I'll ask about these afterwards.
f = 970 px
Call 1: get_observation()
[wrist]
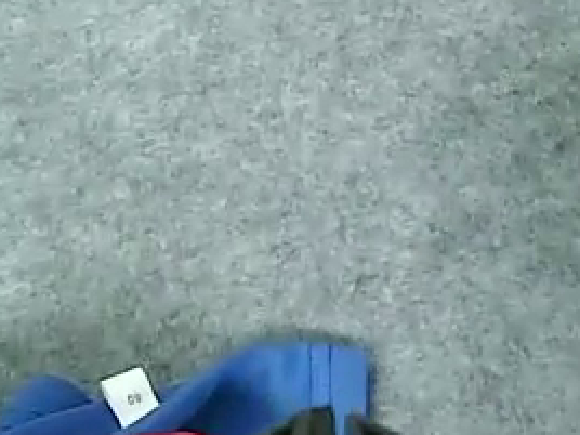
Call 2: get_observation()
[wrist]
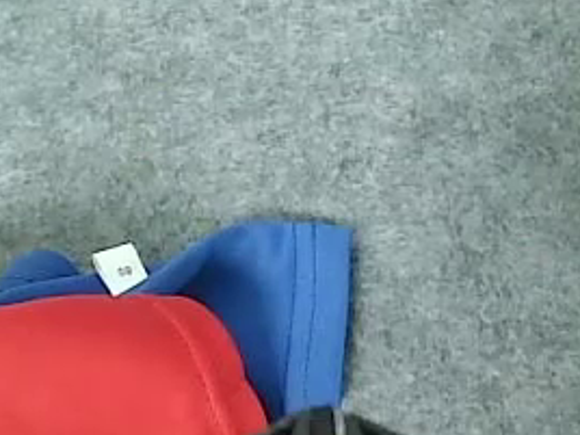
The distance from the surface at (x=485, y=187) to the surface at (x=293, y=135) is 7 cm.
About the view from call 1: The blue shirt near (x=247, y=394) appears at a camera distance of 31 cm.
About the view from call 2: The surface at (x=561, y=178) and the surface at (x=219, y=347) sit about 13 cm from each other.
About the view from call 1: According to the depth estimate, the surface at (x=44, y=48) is 37 cm from the camera.
